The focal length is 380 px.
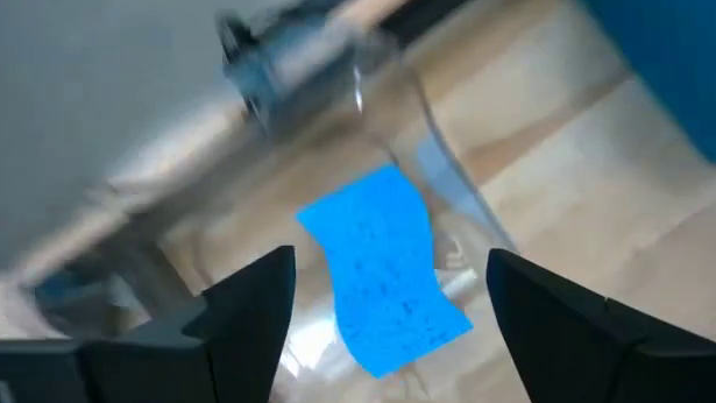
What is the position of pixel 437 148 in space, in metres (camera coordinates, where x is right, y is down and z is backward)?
(0.048, -0.032, -0.229)

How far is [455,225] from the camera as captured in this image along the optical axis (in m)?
0.228

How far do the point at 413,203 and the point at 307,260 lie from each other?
0.074m

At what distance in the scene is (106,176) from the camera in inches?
9.49

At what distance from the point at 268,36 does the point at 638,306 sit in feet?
0.878

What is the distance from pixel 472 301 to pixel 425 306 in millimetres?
36

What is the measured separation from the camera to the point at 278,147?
9.17 inches

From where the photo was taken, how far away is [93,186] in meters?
0.242

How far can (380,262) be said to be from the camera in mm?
209

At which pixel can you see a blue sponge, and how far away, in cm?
[385, 275], 20.9 cm

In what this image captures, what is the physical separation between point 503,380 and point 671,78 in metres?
0.206

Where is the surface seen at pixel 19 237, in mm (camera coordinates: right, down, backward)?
(-219, 23, -245)

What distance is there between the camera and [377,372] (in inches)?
8.26

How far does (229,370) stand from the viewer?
0.211 feet

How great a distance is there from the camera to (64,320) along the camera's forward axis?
0.214 meters
